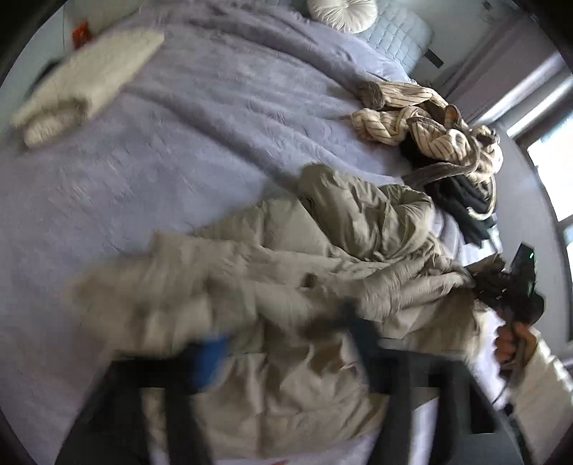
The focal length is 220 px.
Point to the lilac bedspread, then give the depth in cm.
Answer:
(161, 142), 27.4 cm

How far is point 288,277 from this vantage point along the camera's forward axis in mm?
216

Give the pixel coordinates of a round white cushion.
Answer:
(343, 13)

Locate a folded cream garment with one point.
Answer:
(82, 82)

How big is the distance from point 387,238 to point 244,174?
0.227m

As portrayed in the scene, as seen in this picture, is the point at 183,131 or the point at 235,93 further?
the point at 235,93

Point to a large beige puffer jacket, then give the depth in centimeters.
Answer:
[286,250], 23.2 centimeters

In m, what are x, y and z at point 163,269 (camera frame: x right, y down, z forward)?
(-0.112, 0.023, 0.175)

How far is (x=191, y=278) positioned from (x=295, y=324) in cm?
9.8

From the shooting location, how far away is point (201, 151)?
11.53 inches

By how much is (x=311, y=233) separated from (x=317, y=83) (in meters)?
0.531

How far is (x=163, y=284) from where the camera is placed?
0.168 m

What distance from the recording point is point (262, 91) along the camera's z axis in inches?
15.96

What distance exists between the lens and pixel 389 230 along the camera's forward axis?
298 millimetres

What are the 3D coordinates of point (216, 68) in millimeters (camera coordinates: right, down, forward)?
(-175, -431, 394)

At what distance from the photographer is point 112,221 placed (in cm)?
21.2

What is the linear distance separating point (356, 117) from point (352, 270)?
35.5 cm

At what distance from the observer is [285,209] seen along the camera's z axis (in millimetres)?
253

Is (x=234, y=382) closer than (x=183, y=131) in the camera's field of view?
Yes

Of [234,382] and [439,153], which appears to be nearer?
[234,382]

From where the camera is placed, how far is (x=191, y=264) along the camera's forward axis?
0.615 feet
